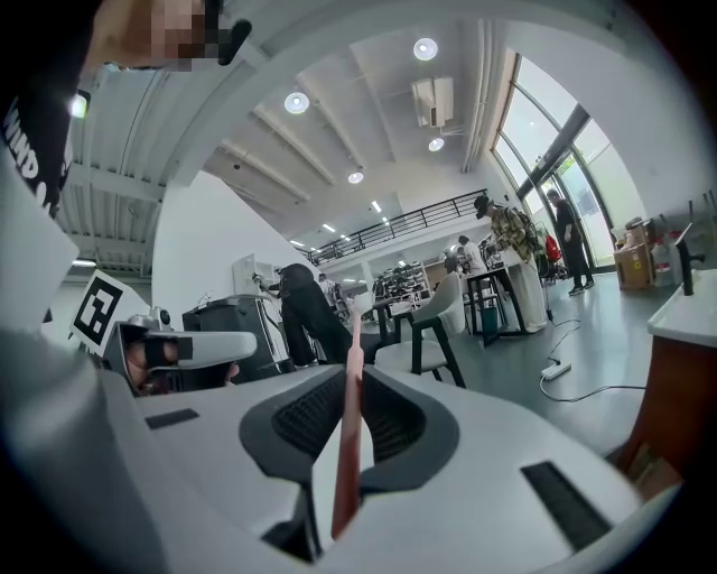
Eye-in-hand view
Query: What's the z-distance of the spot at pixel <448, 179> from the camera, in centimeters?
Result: 477.6 cm
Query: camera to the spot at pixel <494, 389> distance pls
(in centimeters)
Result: 78.6 cm
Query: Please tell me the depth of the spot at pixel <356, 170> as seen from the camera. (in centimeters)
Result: 539.0 cm
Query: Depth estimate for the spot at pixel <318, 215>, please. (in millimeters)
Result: 6239 mm
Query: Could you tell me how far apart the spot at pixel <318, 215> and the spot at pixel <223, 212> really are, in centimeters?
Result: 425.7 cm
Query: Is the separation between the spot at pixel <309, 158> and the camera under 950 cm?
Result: yes
